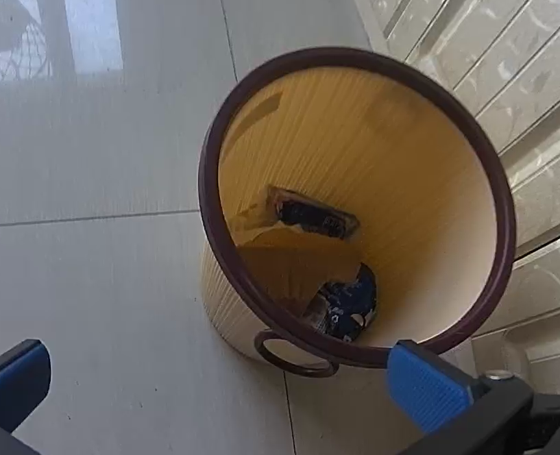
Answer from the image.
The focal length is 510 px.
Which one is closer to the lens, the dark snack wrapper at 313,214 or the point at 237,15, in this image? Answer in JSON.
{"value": "dark snack wrapper at 313,214"}
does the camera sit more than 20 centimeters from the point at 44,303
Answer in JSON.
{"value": true}
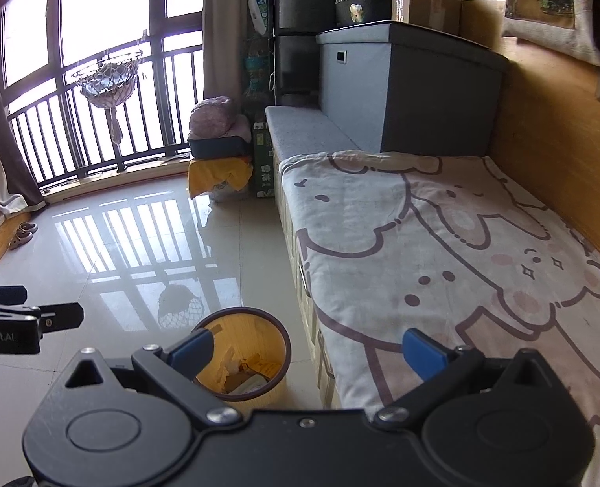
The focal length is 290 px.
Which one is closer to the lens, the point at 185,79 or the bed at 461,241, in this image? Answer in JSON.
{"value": "bed at 461,241"}
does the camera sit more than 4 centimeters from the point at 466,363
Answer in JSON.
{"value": true}
